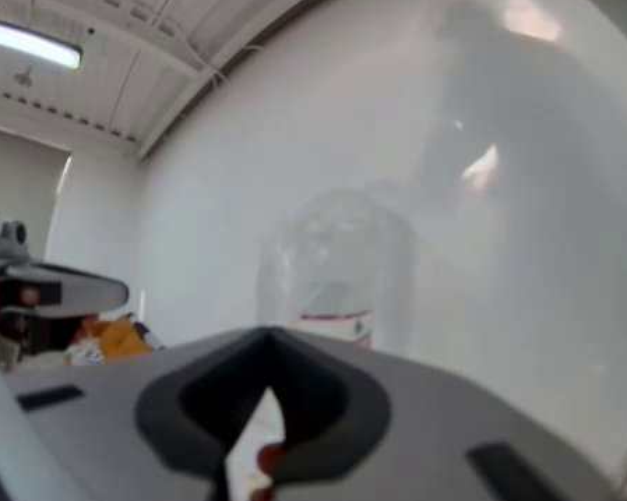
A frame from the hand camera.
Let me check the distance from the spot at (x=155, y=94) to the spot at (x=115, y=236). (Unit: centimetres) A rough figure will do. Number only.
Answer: 176
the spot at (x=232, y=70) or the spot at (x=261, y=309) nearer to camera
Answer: spot at (x=261, y=309)
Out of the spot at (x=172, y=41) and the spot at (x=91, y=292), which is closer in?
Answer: spot at (x=91, y=292)
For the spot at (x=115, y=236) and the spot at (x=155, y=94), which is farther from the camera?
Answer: spot at (x=115, y=236)
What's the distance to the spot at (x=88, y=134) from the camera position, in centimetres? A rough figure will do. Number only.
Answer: 145
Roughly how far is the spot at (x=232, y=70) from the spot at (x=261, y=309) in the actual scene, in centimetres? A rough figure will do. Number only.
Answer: 173
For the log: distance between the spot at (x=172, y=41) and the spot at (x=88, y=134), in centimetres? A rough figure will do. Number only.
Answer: 193
